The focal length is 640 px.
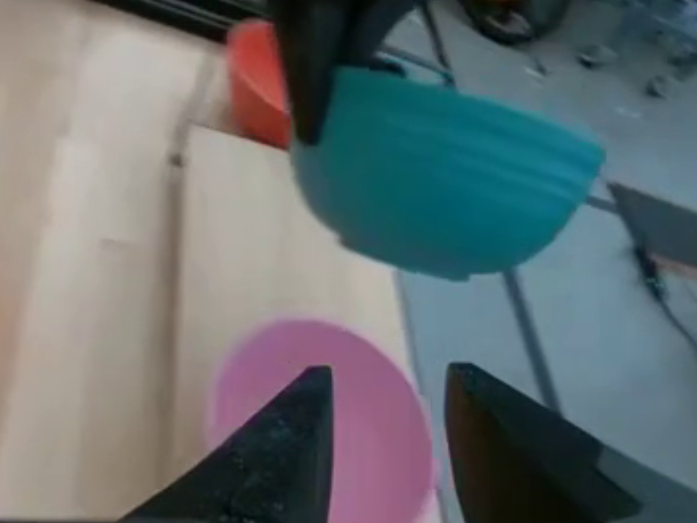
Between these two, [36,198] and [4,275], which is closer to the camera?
[4,275]

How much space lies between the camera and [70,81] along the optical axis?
58.8cm

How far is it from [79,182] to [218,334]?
0.189 metres

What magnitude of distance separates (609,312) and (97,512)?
222.1 cm

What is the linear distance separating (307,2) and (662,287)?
8.694 ft

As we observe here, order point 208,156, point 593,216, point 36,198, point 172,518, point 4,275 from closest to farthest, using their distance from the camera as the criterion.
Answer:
1. point 172,518
2. point 4,275
3. point 36,198
4. point 208,156
5. point 593,216

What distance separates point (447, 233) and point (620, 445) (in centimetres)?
196.2

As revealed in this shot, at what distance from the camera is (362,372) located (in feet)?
1.394

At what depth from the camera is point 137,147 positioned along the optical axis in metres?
0.582

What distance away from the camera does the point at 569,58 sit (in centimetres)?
354.1

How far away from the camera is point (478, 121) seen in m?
0.226

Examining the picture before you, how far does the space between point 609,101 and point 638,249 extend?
1114mm

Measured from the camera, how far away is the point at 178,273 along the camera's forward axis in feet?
1.573

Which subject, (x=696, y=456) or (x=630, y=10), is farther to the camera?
(x=630, y=10)

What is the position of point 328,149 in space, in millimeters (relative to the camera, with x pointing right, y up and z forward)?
(-8, 45, 258)

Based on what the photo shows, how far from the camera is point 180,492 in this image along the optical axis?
62 millimetres

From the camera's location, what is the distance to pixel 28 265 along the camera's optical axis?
46.4 centimetres

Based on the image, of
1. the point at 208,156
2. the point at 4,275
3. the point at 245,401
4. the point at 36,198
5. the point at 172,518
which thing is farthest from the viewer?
the point at 208,156

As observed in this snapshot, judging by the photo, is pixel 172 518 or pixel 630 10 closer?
pixel 172 518

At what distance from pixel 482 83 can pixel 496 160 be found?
282.9 cm

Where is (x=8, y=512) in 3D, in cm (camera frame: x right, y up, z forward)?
(-20.4, -15.0, 36.7)

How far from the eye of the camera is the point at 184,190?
20.62 inches

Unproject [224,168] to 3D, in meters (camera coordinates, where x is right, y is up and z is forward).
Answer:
(-0.109, 0.080, 0.555)
